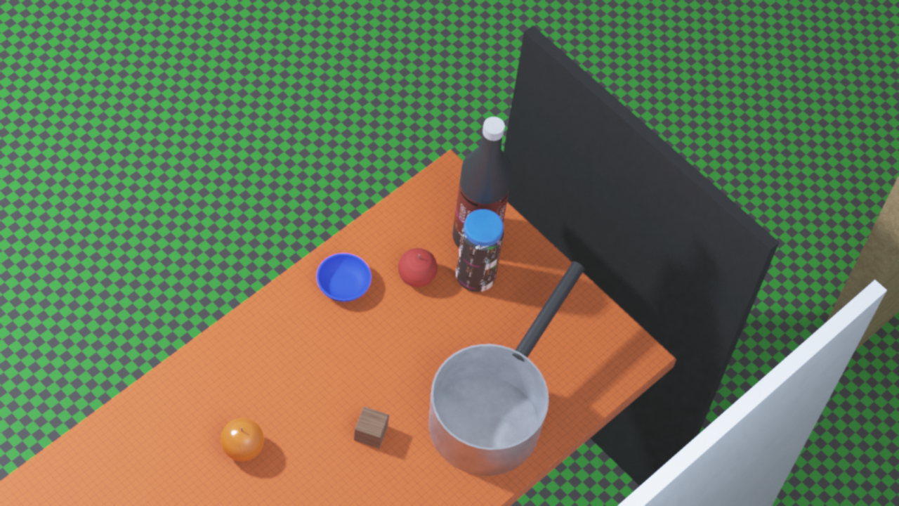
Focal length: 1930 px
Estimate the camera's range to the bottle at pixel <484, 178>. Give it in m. 2.84 m
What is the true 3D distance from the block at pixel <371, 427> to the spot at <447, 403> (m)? 0.13 m
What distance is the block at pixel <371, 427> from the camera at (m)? 2.80 m
